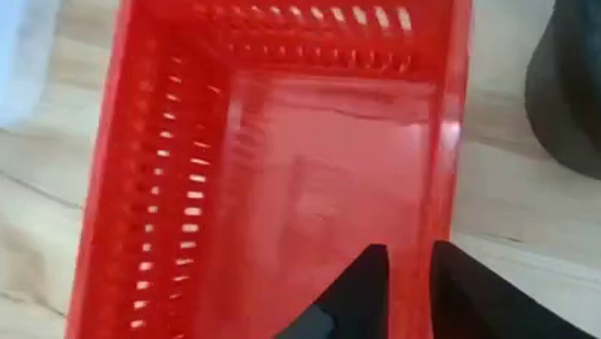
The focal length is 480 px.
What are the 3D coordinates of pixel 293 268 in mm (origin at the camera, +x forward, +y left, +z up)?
(202, 2, -42)

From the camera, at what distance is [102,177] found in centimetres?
15.7

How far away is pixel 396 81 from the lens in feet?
0.655

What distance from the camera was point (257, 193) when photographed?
210 millimetres

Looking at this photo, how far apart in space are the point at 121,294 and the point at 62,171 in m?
0.101

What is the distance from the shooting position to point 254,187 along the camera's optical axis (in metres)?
0.210

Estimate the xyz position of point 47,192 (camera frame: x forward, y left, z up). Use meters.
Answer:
(0.241, 0.119, -0.011)

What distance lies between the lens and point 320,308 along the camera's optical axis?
0.237 ft

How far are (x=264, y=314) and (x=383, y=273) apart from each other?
0.126m

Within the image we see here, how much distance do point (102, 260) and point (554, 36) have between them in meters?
0.160

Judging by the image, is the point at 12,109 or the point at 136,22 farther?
the point at 12,109

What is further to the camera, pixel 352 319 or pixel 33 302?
pixel 33 302

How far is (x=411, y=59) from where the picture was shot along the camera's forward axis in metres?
0.178

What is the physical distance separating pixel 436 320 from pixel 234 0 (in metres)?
0.117

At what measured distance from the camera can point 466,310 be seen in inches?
2.87

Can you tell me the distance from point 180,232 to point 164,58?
0.214 ft

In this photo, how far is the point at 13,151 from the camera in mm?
245

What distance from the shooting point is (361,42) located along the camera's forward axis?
0.170 m

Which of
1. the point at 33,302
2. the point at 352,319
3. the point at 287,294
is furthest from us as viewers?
the point at 33,302

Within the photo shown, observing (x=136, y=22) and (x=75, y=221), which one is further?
(x=75, y=221)

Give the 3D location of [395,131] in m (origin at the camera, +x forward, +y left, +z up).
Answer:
(0.202, -0.041, 0.016)

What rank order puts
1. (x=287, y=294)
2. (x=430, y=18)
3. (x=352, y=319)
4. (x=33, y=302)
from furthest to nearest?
(x=33, y=302) > (x=287, y=294) > (x=430, y=18) > (x=352, y=319)

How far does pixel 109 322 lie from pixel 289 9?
4.62 inches
